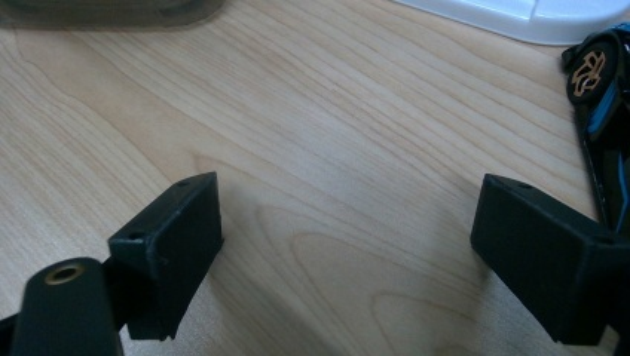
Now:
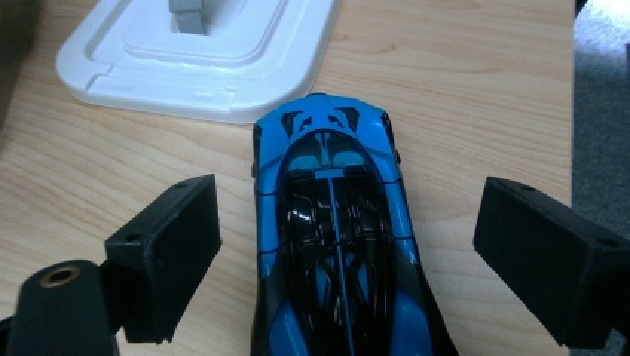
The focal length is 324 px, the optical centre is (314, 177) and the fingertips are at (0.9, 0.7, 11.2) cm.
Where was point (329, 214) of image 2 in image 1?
out of view
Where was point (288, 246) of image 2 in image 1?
out of view
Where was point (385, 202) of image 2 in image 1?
out of view
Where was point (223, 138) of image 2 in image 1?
[505, 53]
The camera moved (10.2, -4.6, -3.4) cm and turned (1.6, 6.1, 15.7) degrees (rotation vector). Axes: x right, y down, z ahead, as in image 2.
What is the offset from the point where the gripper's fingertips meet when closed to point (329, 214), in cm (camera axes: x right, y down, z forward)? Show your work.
Same point in image 1: out of view, so can't triangulate
Depth ≈ 12.3 cm
Right of the camera = (x - centre x) * depth / focal length = (329 - 314) * 12.3 / 324 = 0.6 cm
Down from the camera = (y - centre y) * depth / focal length = (214 - 177) * 12.3 / 324 = 1.4 cm
Offset = (right, down, depth) - fingertips = (0.6, 1.4, 12.3) - (0.9, 0.7, 11.2) = (-0.3, 0.7, 1.1) cm
Would the fingertips close on that exact spot? maybe
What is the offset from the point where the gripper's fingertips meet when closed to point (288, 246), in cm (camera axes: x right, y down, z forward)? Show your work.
Same point in image 1: out of view, so can't triangulate
Depth ≈ 12.0 cm
Right of the camera = (x - centre x) * depth / focal length = (288 - 314) * 12.0 / 324 = -1.0 cm
Down from the camera = (y - centre y) * depth / focal length = (246 - 177) * 12.0 / 324 = 2.6 cm
Offset = (right, down, depth) - fingertips = (-1.0, 2.6, 12.0) - (0.9, 0.7, 11.2) = (-1.9, 1.9, 0.8) cm
Would the fingertips close on that exact spot? no
